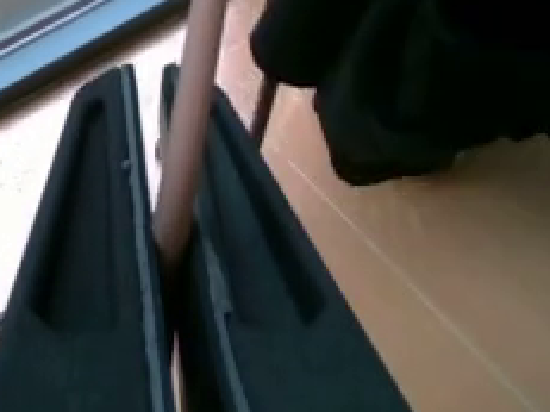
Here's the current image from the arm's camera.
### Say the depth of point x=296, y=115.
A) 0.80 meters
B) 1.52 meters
B

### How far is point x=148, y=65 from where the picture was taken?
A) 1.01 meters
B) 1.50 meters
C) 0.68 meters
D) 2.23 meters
B

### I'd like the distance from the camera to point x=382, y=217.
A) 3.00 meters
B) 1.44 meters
B

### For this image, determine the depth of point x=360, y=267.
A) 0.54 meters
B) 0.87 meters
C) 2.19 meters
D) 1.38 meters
D

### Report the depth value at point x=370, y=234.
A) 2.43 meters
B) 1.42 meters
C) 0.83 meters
B

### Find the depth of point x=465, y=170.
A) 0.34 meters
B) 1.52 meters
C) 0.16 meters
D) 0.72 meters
B

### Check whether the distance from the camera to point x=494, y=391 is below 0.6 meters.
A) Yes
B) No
B

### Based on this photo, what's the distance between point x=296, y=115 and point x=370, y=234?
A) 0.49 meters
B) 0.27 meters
B

